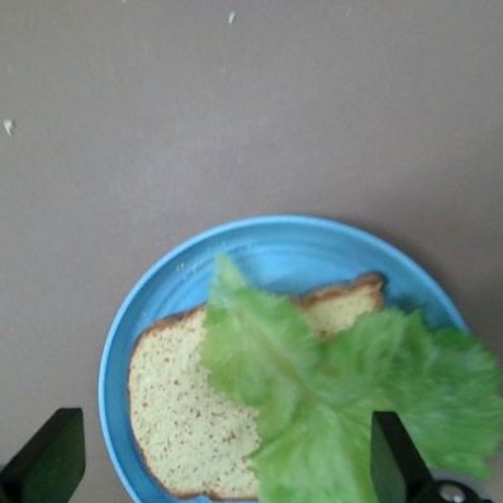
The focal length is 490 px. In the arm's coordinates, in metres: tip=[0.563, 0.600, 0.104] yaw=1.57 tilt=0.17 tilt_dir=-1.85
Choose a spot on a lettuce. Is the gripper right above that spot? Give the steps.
Lettuce: pixel (314, 390)
Where the gripper would land: (266, 358)
Error right in the image ≈ 0.023 m
Error up in the image ≈ -0.015 m
Image right, in the arm's axes = (cos(yaw), sin(yaw)) = (cos(1.57), sin(1.57)) = (0.001, 1.000)
Image up, in the arm's axes = (-sin(yaw), cos(yaw)) = (-1.000, 0.001)
Move = error right · image right + error up · image up = 0.023 · (0.001, 1.000) + (-0.015) · (-1.000, 0.001) = (0.015, 0.023) m
Goal = tip + move = (0.563, 0.600) + (0.015, 0.023) = (0.578, 0.623) m
Distance to move = √(0.015² + 0.023²) = 0.027 m
Lined up (within 0.02 m)? 0.027 ≥ 0.02, so no
